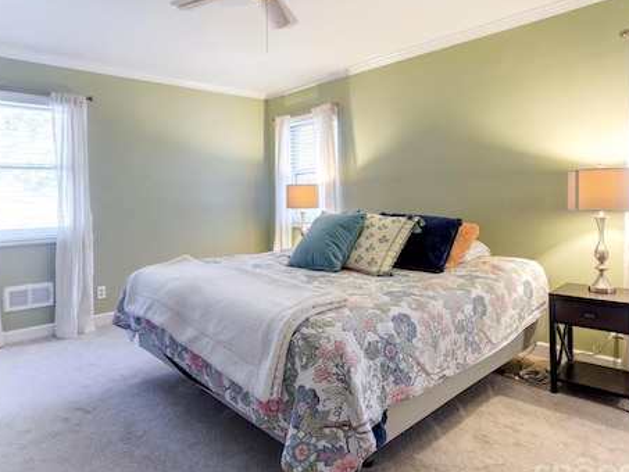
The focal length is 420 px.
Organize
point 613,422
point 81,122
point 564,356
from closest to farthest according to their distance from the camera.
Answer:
1. point 613,422
2. point 564,356
3. point 81,122

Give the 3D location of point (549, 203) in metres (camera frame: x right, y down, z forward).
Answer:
(1.67, -0.23, 2.90)

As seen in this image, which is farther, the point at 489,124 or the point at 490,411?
the point at 489,124

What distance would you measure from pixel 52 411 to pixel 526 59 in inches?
151

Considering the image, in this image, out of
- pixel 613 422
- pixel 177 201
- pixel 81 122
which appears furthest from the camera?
pixel 177 201

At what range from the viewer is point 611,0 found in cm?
251

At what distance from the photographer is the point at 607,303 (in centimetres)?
228

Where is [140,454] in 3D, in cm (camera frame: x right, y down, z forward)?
(-82, 103, 209)

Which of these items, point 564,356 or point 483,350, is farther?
point 564,356

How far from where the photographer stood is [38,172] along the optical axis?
3.84 metres

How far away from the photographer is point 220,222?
16.5 feet

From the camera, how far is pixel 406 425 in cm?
188

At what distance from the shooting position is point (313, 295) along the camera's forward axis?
1.89 meters

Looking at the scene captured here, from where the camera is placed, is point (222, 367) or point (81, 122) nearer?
point (222, 367)

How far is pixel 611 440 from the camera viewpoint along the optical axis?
2.02 metres

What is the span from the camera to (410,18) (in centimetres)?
299

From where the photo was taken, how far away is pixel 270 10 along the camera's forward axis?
7.77ft

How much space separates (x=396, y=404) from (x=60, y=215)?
346 cm

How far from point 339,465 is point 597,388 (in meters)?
1.74

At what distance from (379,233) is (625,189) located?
4.69 ft

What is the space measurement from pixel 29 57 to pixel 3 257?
1.74m

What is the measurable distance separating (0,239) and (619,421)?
4.59m

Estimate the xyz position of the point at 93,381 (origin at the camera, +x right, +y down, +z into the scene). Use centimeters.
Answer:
(-147, 96, 294)
